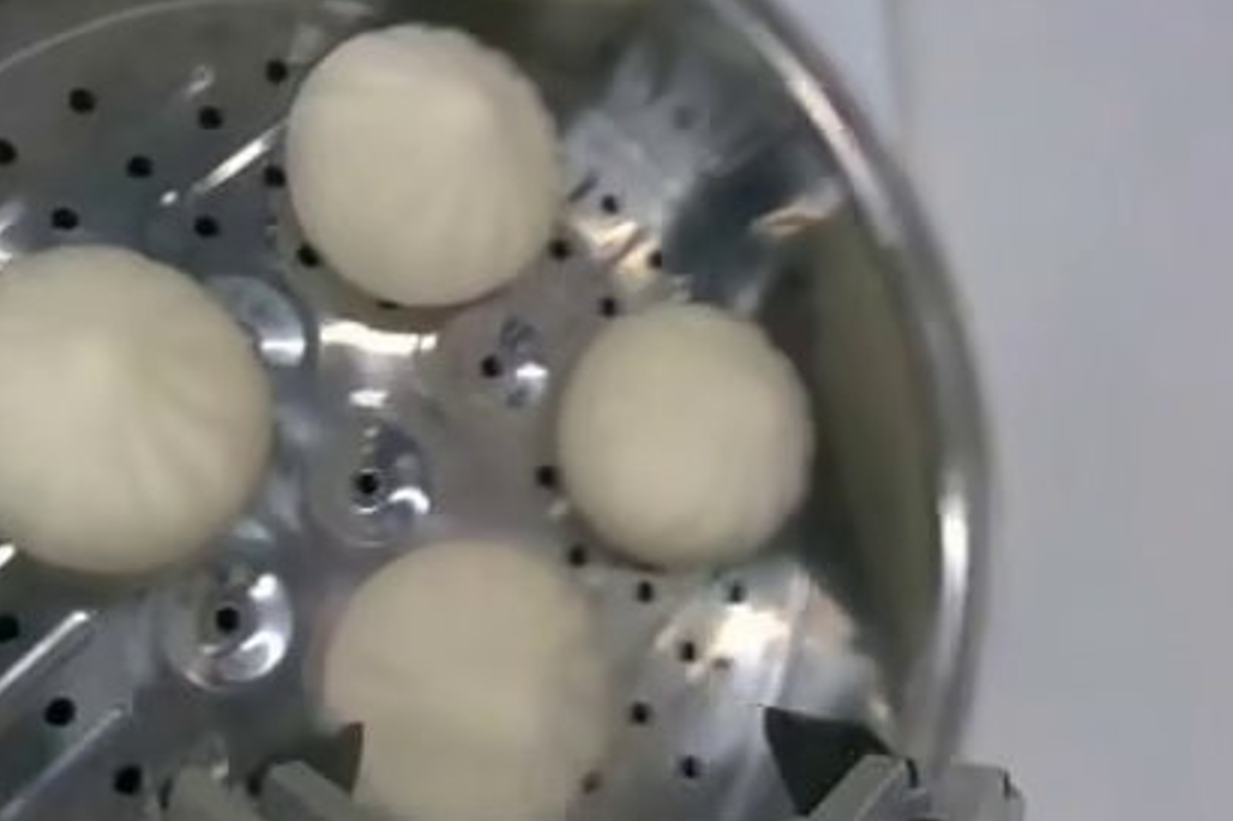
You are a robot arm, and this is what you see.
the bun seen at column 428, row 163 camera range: 25 centimeters
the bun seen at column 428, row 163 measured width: 7 centimeters
